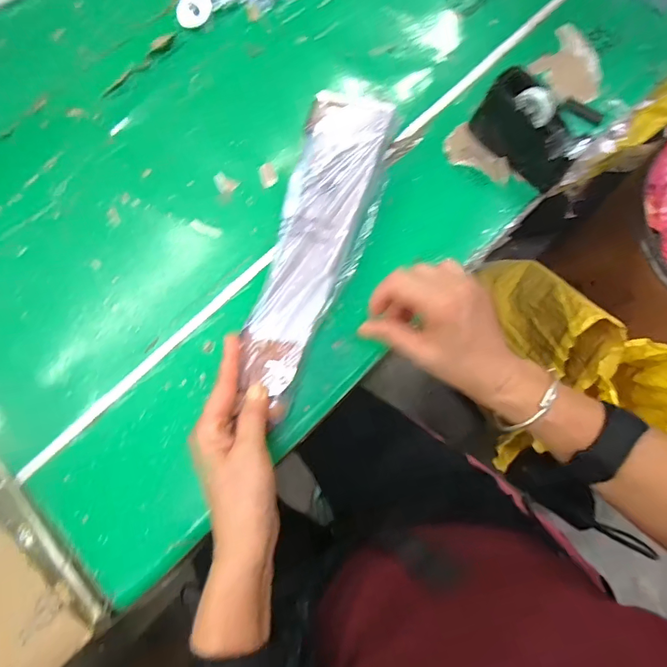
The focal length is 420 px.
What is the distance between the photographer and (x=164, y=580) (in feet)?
1.234

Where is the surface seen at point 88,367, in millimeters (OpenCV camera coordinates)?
(-240, 34, 408)

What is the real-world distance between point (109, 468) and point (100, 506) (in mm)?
33

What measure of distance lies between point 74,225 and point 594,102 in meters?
0.591

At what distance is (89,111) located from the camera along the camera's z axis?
0.468 m

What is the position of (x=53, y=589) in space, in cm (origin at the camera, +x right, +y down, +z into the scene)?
(-24.2, 22.1, 36.0)

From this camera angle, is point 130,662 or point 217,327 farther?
point 130,662

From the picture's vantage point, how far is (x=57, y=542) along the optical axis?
0.369 m

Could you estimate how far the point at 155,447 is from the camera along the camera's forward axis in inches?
15.44

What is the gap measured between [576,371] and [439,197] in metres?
0.401

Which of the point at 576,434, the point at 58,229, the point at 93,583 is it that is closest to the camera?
the point at 576,434

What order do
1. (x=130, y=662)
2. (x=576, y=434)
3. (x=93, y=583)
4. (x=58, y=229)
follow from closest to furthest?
(x=576, y=434), (x=93, y=583), (x=58, y=229), (x=130, y=662)

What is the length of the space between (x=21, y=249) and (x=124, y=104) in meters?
0.196

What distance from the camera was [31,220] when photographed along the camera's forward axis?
1.440 feet

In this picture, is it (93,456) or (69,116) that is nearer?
(93,456)

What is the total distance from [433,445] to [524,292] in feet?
1.200

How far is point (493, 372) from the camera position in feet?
1.071

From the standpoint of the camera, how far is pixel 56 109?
470 mm

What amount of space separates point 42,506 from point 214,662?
0.741 ft

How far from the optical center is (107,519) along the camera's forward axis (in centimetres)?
37.6

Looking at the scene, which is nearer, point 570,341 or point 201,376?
point 201,376

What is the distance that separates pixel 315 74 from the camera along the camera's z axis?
479 mm

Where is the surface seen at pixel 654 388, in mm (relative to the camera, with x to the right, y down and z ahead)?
(525, 90, 681)
